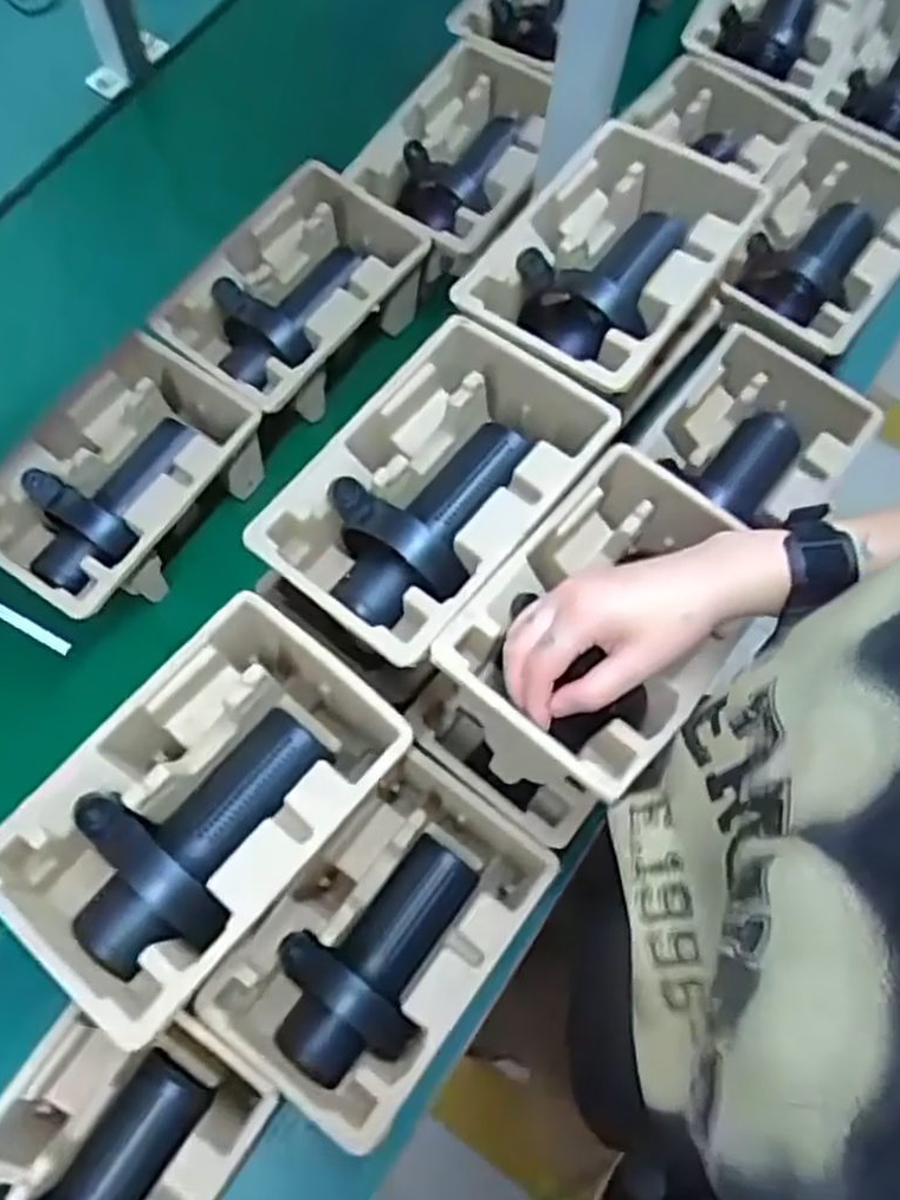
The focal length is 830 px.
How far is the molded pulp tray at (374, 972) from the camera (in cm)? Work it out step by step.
Edges: (492, 806), (274, 1088)
Physical size ≈ 25.6 cm
Size in pixels = √((492 - 274)² + (1088 - 806)²) = 356 px
Depth = focal length · physical size / size in pixels = 830 · 25.6 / 356 = 59.7 cm
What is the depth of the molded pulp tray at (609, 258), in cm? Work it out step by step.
Edges: (690, 148), (530, 352)
Physical size ≈ 19.4 cm
Size in pixels = √((690 - 530)² + (352 - 148)²) = 259 px
Depth = focal length · physical size / size in pixels = 830 · 19.4 / 259 = 62.2 cm
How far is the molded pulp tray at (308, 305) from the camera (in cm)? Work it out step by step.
Edges: (386, 205), (221, 380)
Physical size ≈ 21.7 cm
Size in pixels = √((386 - 221)² + (380 - 205)²) = 241 px
Depth = focal length · physical size / size in pixels = 830 · 21.7 / 241 = 74.7 cm
